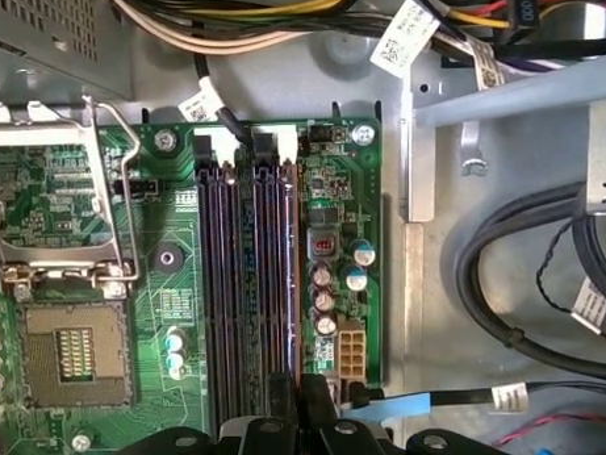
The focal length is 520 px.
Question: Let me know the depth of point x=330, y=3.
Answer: 182 mm

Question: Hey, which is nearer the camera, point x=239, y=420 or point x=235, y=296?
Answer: point x=239, y=420

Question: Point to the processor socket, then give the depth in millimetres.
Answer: x=78, y=357, 194 mm

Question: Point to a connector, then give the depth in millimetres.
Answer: x=351, y=354, 191 mm

